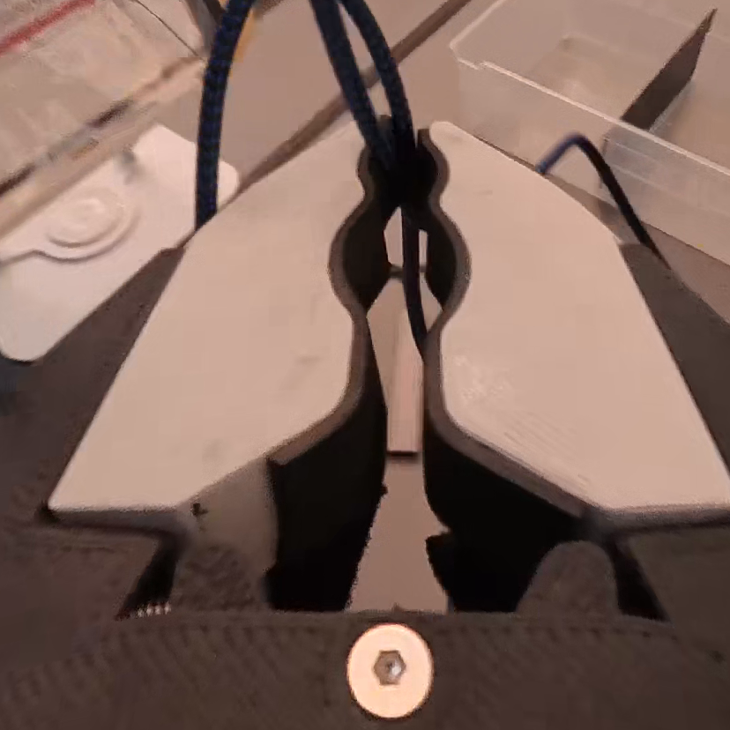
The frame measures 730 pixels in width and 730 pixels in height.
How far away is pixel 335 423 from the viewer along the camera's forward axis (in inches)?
2.99

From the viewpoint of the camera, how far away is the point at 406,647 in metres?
0.059

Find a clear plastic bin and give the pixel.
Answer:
[620, 55]

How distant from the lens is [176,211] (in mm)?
601

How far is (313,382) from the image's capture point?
0.080 metres

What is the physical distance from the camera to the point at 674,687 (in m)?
0.055

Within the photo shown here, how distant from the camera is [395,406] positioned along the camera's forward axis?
1.641 feet
